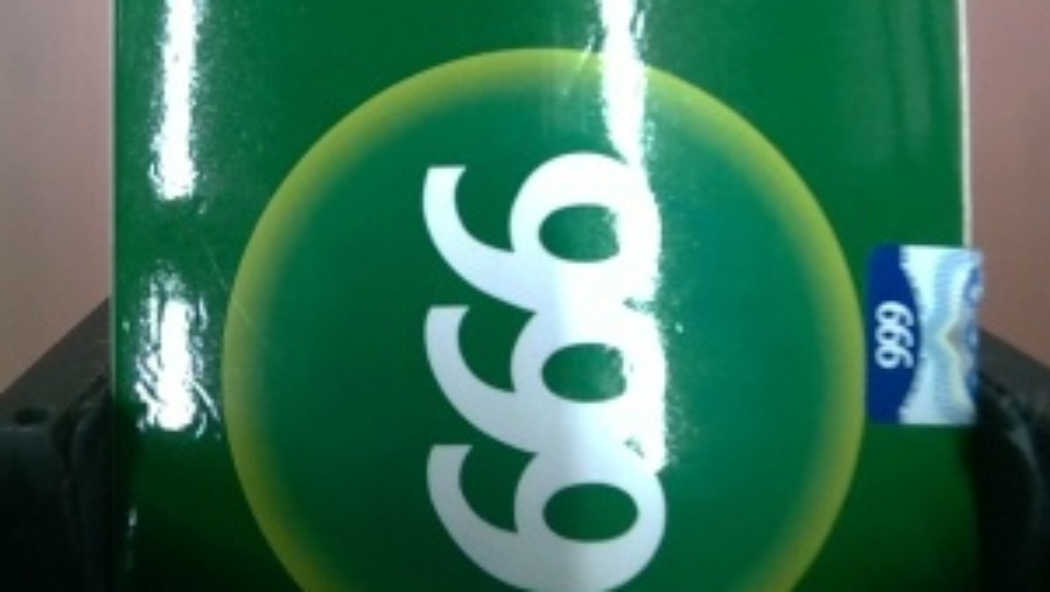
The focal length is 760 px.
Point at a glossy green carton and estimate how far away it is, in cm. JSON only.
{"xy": [540, 124], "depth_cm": 6.6}
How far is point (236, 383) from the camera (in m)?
0.068
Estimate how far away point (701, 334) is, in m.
0.067
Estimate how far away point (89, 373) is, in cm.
7.2
